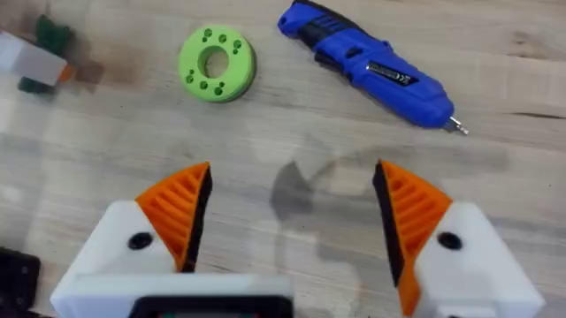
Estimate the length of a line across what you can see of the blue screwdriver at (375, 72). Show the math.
Actual size ≈ 5.0 cm
Opposite edges: (364, 90), (392, 48)
Size in pixels = √((392 - 364)² + (90 - 48)²) = 50 px
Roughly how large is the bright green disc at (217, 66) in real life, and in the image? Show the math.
Actual size ≈ 8.9 cm
Opposite edges: (217, 25), (217, 102)
Size in pixels = 102 - 25 = 77 px
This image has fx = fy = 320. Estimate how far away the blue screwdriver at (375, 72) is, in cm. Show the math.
Distance = focal length · actual size / size in pixels = 320 · 5.0 / 50 = 32.0 cm
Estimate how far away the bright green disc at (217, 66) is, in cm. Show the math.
Distance = focal length · actual size / size in pixels = 320 · 8.9 / 77 = 37.0 cm
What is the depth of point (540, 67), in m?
0.336
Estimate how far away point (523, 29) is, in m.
0.340
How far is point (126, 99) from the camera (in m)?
0.410
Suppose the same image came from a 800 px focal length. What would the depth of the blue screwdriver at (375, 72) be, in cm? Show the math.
Distance = focal length · actual size / size in pixels = 800 · 5.0 / 50 = 80.0 cm
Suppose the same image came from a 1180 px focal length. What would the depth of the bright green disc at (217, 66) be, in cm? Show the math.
Distance = focal length · actual size / size in pixels = 1180 · 8.9 / 77 = 136.4 cm
